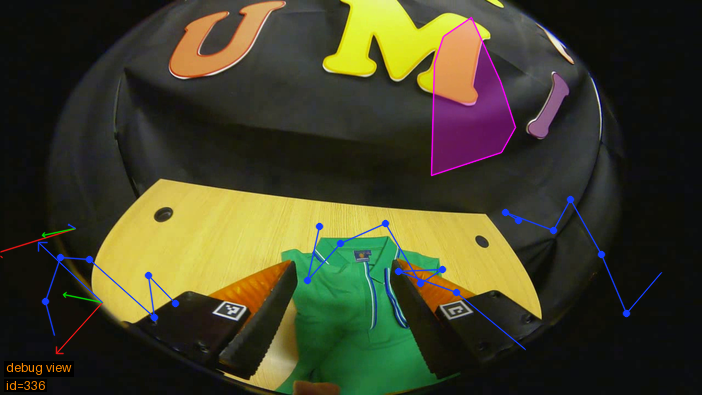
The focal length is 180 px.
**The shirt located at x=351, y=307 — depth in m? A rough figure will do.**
Roughly 0.21 m from the viewpoint.

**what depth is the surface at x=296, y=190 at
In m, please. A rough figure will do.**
0.37 m, roughly.

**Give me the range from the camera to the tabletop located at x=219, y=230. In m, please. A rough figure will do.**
The camera is 0.28 m from the tabletop located at x=219, y=230.

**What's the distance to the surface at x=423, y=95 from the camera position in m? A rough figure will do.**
About 0.25 m from the camera.

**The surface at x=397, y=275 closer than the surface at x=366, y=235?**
Yes.

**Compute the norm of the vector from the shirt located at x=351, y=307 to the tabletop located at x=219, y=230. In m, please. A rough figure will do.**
Close to 0.30 m.

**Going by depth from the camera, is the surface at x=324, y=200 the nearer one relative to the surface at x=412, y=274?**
No.

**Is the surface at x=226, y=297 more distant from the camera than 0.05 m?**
Yes.

